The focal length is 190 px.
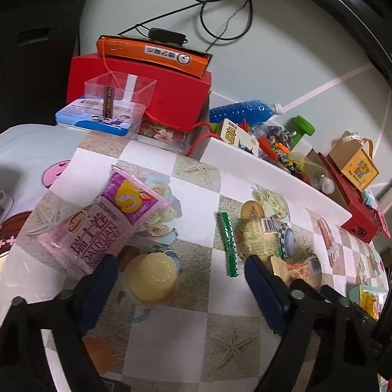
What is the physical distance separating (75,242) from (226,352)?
5.97 inches

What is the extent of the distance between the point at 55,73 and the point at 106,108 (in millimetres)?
185

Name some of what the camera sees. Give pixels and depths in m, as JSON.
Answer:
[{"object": "crinkly pink plastic snack bag", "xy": [102, 226], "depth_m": 0.116}, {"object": "round jelly cup", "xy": [150, 279], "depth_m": 0.110}]

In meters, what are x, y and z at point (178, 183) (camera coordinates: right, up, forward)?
(-0.020, 0.014, 0.203)

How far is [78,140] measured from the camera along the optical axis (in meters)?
0.213

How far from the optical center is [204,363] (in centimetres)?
10.4

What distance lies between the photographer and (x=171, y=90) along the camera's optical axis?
0.306 metres

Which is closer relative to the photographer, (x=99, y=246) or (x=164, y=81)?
(x=99, y=246)

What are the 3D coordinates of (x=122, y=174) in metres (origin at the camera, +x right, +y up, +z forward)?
(-0.065, 0.020, 0.156)

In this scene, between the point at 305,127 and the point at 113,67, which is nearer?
the point at 113,67

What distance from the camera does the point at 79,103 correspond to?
0.261 metres

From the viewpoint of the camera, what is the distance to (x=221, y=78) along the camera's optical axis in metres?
0.450

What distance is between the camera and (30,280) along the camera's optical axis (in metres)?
0.087

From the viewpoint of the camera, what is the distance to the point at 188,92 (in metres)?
0.309

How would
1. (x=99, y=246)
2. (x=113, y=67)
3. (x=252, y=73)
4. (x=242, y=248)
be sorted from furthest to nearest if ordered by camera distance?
(x=252, y=73) > (x=113, y=67) > (x=242, y=248) > (x=99, y=246)

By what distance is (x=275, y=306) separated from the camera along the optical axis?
0.066 meters

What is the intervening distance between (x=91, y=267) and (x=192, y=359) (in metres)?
0.107

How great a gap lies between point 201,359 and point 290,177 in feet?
0.949
